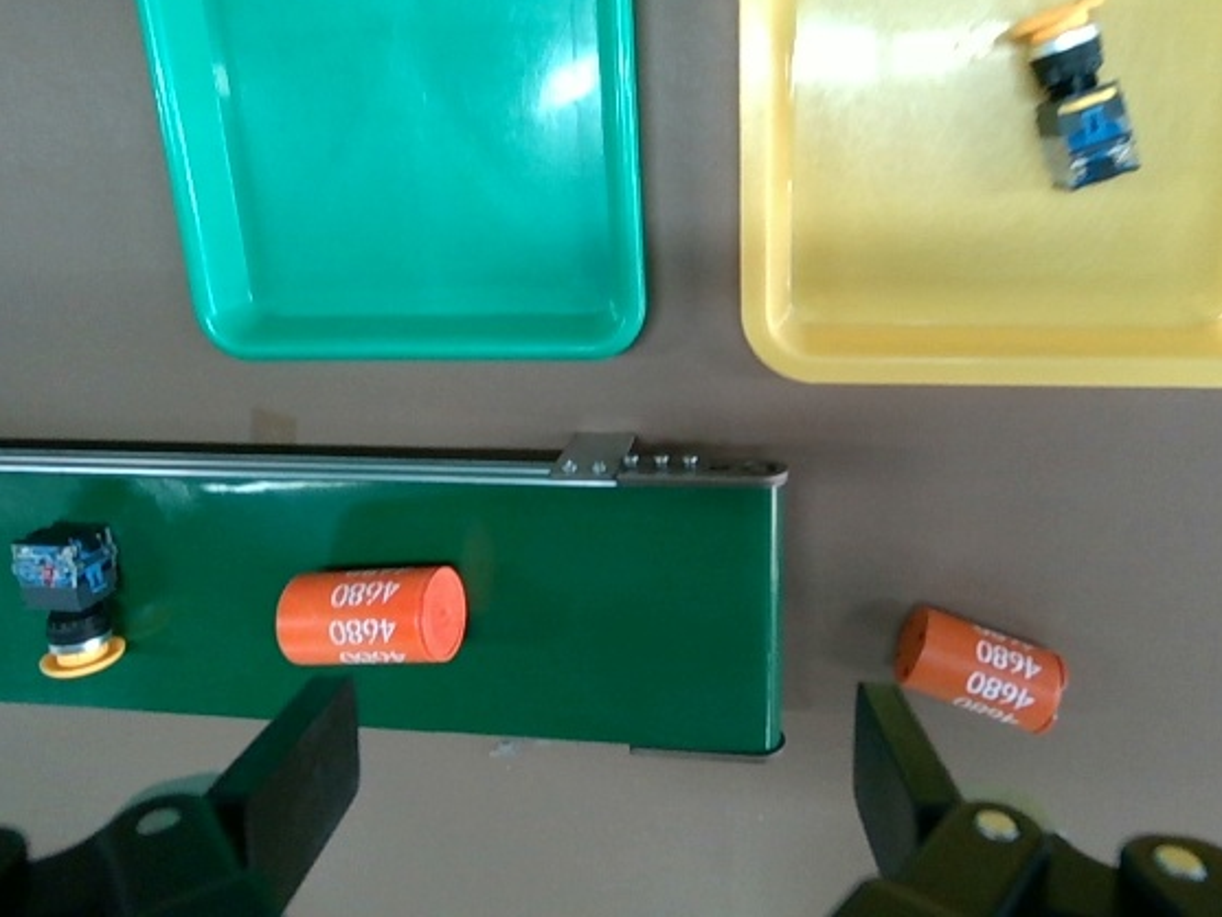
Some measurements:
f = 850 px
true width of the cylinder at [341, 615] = 47 mm
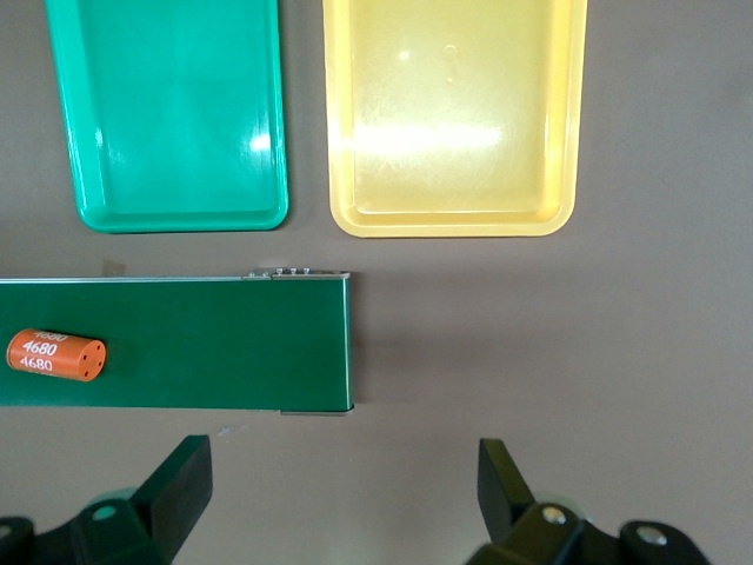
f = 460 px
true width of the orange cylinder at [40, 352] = 45 mm
